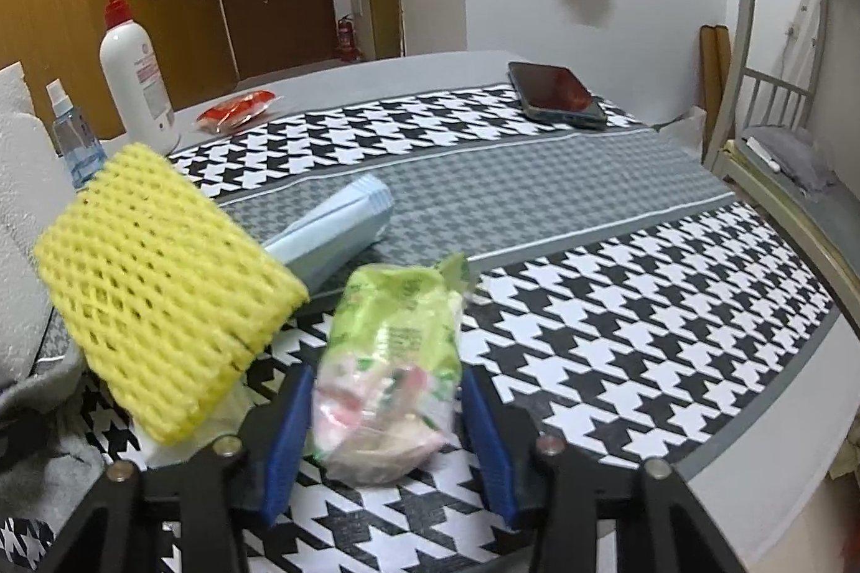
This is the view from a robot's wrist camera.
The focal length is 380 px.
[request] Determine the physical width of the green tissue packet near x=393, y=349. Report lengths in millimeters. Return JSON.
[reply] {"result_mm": 43}
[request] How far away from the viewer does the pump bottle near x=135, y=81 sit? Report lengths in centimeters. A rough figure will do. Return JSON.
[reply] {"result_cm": 26}
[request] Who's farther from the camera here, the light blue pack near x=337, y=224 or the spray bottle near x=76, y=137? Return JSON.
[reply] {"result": "spray bottle"}
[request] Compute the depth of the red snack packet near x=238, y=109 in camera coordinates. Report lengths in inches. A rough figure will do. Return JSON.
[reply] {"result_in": 13}
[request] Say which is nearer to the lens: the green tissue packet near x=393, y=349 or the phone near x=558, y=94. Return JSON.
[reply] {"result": "green tissue packet"}
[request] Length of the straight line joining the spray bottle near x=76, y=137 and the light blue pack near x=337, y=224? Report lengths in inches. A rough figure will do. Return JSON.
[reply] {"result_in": 15}
